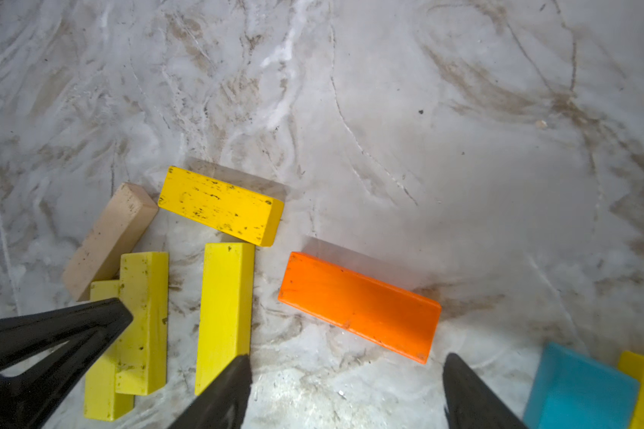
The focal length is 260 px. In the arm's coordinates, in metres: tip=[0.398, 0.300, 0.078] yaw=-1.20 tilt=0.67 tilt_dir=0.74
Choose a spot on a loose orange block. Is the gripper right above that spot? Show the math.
Loose orange block: pixel (359, 305)
Going straight down, the gripper lands at: (371, 338)
Error right in the picture ≈ -0.006 m
Error up in the picture ≈ 0.015 m
Picture right, in the arm's axes = (cos(yaw), sin(yaw)) = (cos(-1.20), sin(-1.20)) = (0.362, -0.932)
Picture up, in the arm's axes = (-sin(yaw), cos(yaw)) = (0.932, 0.362)
Move = error right × picture right + error up × picture up = -0.006 × (0.362, -0.932) + 0.015 × (0.932, 0.362) = (0.012, 0.011) m
New position = tip + move = (0.398, 0.300) + (0.012, 0.011) = (0.410, 0.311) m
Distance to move = √(0.012² + 0.011²) = 0.016 m
Lined up (within 0.02 m)? 0.016 < 0.02, so yes
